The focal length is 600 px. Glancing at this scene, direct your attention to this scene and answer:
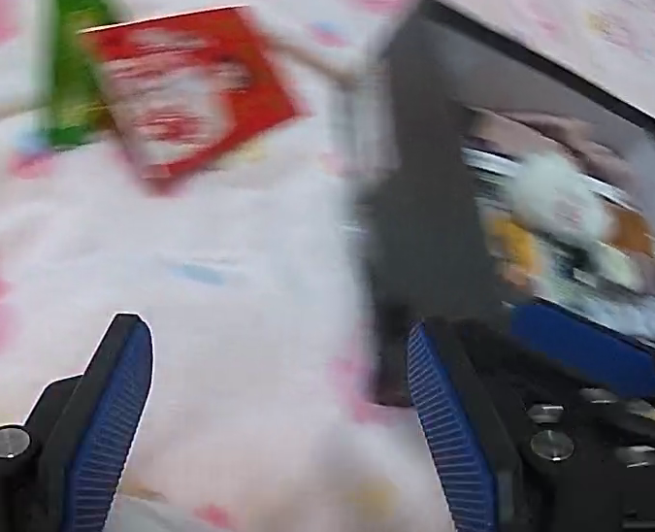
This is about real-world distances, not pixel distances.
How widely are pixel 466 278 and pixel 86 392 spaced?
20.1 cm

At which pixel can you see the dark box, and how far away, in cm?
(409, 223), 31.3 cm

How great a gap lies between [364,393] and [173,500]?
4.39 inches

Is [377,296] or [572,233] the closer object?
[377,296]

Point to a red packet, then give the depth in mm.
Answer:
[193,94], 312 mm

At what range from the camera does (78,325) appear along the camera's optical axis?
0.233 m

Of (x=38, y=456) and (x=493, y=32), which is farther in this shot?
(x=493, y=32)

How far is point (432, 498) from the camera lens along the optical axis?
0.930 ft

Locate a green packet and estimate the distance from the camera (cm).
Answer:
(67, 57), 26.9 cm

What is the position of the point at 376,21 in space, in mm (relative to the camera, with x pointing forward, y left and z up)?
(463, -43, 200)

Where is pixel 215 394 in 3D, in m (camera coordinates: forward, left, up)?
(0.253, 0.047, -0.057)

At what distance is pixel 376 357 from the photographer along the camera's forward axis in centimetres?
31.0

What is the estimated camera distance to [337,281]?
1.058 feet

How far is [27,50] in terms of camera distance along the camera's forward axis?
29.1cm

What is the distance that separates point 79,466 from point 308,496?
197mm

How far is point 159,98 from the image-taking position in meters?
0.293

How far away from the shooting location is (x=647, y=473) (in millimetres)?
80

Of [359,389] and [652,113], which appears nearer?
[359,389]

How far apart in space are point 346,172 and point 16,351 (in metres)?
0.233

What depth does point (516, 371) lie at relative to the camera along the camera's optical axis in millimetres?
143
